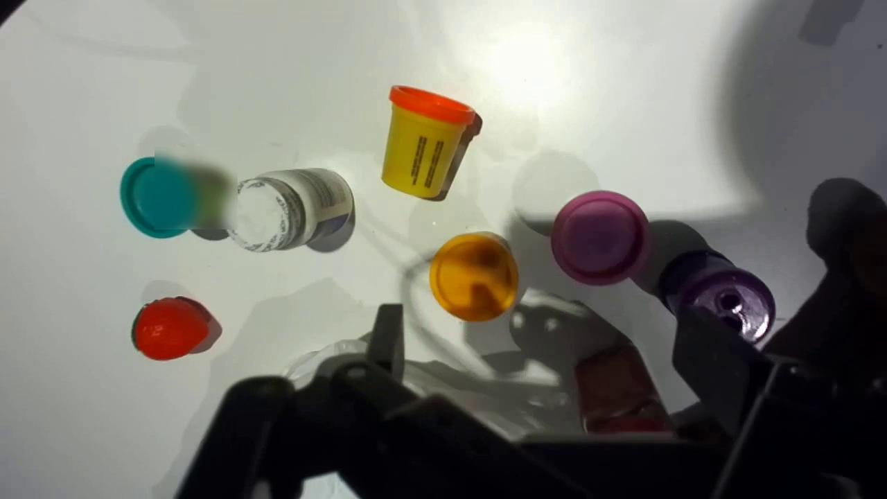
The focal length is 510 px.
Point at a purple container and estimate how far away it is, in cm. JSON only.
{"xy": [734, 298], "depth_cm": 25.2}
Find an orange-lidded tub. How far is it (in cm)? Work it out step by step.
Location: (474, 277)
Edge pixels: (428, 277), (518, 277)
Apparent span = 518 - 428 = 90 px
Real span ≈ 5.1 cm
Depth = focal length * real span / apparent span = 510 * 5.1 / 90 = 28.9 cm
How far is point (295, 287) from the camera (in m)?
0.377
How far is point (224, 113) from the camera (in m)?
0.357
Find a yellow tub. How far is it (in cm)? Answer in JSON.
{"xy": [424, 149], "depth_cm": 29.2}
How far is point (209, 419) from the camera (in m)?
0.423
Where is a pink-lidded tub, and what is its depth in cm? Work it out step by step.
Location: (600, 238)
Edge pixels: (550, 238), (648, 238)
Apparent span = 648 - 550 = 98 px
Real span ≈ 5.2 cm
Depth = focal length * real span / apparent span = 510 * 5.2 / 98 = 27.1 cm
